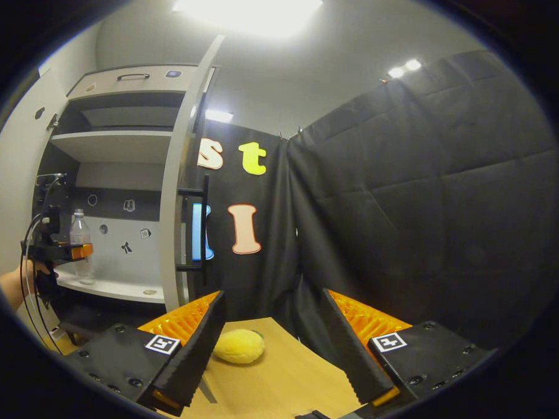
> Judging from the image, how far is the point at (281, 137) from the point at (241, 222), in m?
The distance is about 0.739 m.
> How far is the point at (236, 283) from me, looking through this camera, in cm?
Somewhere near 91.3 cm.
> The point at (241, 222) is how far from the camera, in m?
The camera is 0.975 m from the point at (241, 222).
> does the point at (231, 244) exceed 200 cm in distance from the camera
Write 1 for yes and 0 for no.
0
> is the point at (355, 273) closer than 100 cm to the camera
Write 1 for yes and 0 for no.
1
